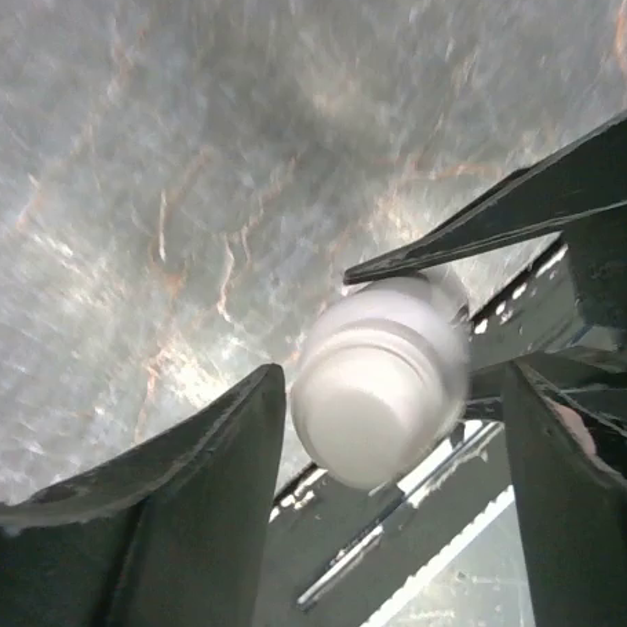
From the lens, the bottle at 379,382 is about twelve centimetres away.
